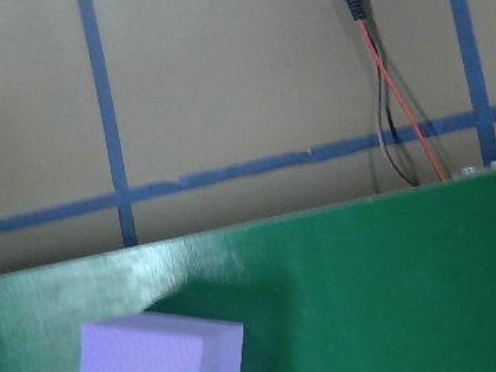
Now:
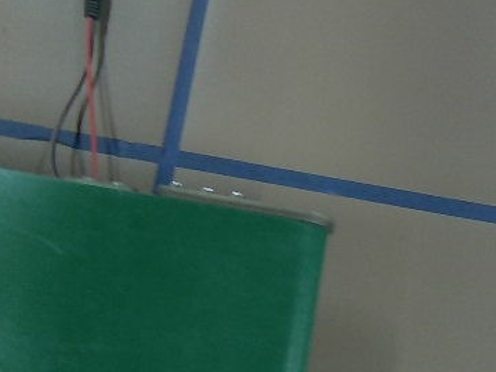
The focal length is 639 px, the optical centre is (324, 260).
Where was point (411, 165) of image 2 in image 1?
out of view
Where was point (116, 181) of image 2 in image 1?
[444, 157]
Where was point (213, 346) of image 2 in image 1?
out of view
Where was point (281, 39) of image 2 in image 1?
out of view
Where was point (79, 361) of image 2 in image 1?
out of view
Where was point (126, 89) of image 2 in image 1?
[417, 70]
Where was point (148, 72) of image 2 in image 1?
[430, 46]
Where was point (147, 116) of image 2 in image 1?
[447, 88]
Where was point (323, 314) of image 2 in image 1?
out of view
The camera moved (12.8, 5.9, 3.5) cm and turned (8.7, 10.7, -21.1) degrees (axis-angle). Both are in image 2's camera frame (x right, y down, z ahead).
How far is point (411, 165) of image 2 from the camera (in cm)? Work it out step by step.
Match in image 1: out of view, so can't triangulate
Estimated depth: about 37.4 cm
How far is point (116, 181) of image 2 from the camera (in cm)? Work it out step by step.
Match in image 1: (444, 157)
Lens distortion: small
Without the rotation = (444, 157) rotated by (-8.7, -10.7, 21.1) degrees = (336, 281)
Disparity in x = 336 - 116 = 220 px
Pixels from centre = 336 - 324 = 12 px
Depth = (focal length * move right - pixels from centre * move ahead) / disparity = (639 * 12.8 - 12 * 3.5) / 220 = (8179.2 - 42) / 220 = 8137.2 / 220 = 37.0 cm
